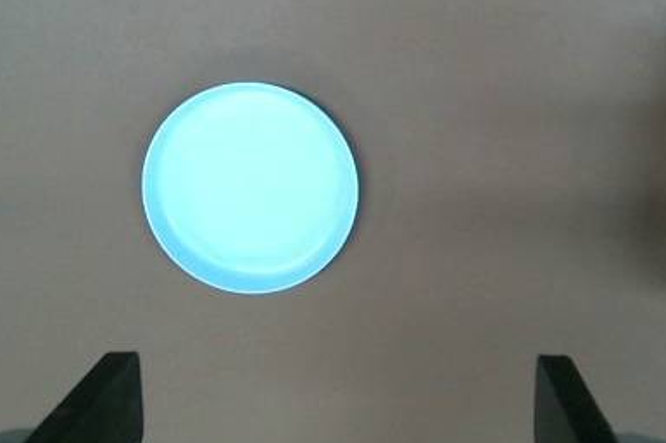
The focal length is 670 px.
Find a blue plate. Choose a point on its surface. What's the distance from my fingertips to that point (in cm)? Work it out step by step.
Where the fingertips would meet: pixel (337, 392), depth ≈ 16.4 cm
Blue plate: pixel (249, 180), depth ≈ 58.7 cm
Forward = object depth - fingertip depth = 58.7 - 16.4 = 42.3 cm
Right of the fingertips ≈ -10.4 cm
Down from the fingertips ≈ -2.7 cm
Total distance = sqrt(forward^2 + right^2 + down^2) = sqrt(42.3^2 + (-10.4)^2 + (-2.7)^2) = 43.6 cm
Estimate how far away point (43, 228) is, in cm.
59.8
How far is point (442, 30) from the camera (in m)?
0.573
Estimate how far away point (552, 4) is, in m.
0.569
